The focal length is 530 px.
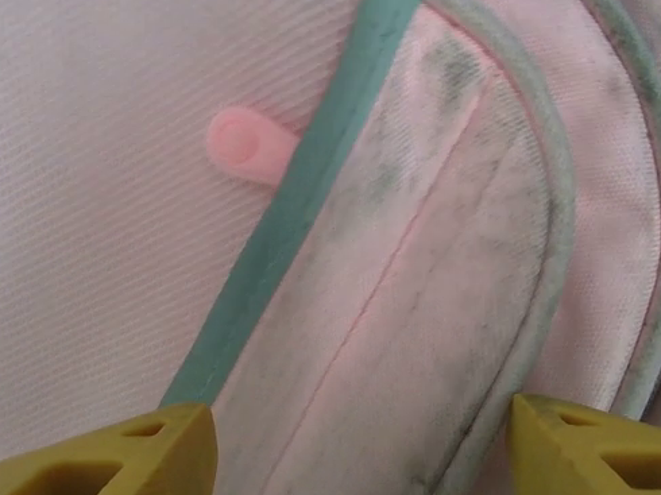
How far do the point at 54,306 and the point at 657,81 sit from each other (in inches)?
5.04

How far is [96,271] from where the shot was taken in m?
0.11

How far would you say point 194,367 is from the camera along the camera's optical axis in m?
0.11

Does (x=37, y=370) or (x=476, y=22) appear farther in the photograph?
(x=37, y=370)

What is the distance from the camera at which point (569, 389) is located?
0.10m

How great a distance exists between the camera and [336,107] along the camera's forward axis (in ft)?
0.32

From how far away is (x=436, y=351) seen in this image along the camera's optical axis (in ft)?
0.33

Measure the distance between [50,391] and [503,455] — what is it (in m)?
0.10

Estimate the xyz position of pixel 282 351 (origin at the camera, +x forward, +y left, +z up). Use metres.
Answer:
(0.103, 0.009, -0.020)

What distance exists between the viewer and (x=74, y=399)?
11.5cm

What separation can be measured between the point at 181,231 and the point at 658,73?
9.7 cm

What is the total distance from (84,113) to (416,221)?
69 millimetres

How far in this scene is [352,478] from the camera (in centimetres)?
10.3

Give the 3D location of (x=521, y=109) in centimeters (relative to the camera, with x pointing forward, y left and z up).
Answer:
(9.4, -3.5, 2.5)

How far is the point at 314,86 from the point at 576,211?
55 mm

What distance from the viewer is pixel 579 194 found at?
9.8cm

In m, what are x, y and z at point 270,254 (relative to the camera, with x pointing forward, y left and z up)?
(0.102, 0.011, -0.001)

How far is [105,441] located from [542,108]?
0.09 metres

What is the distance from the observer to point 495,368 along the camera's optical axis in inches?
3.82
